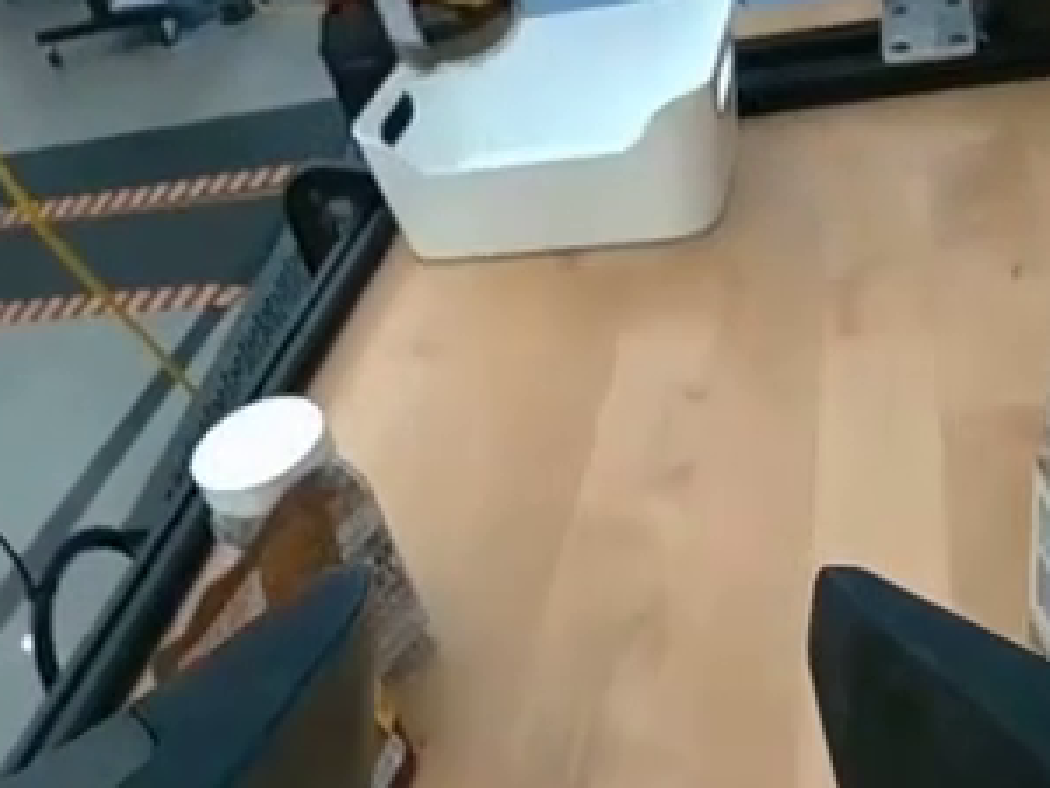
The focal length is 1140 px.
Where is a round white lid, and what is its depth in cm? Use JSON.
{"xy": [264, 443], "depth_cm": 35.9}
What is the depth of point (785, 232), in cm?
57.3
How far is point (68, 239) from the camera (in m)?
3.06
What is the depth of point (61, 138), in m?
3.73
